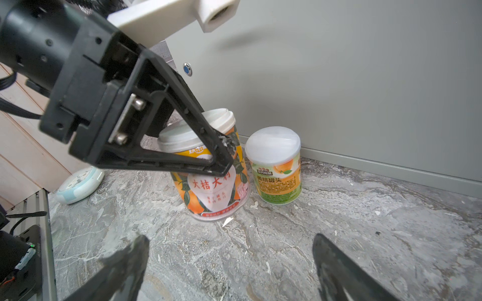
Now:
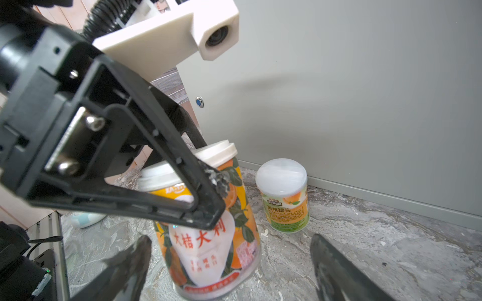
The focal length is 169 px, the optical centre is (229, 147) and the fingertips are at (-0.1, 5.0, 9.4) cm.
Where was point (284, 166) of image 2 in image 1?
[276, 134]
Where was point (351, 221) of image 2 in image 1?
[345, 192]
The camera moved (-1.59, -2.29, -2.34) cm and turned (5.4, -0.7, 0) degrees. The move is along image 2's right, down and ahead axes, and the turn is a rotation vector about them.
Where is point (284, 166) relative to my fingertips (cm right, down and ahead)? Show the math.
Same point in image 1: (276, 134)
Lens distortion: small, but non-square pixels can throw off triangulation
Depth ~ 26.4 cm
Right of the camera ~ 8.6 cm
Down from the camera ~ 2.8 cm
From the fingertips = (right, down, depth) - fingertips = (8.6, 2.8, 26.4) - (-0.1, 5.0, 9.4) = (8.7, -2.2, 17.0) cm
Between the fingers? no
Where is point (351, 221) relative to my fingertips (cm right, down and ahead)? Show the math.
Same point in image 1: (345, 192)
Lens distortion: small, but non-square pixels can throw off triangulation
Depth ~ 25.5 cm
Right of the camera ~ 18.6 cm
Down from the camera ~ 10.6 cm
From the fingertips = (right, down, depth) - fingertips = (18.6, 10.6, 25.5) - (-0.1, 5.0, 9.4) = (18.7, 5.6, 16.1) cm
Between the fingers? no
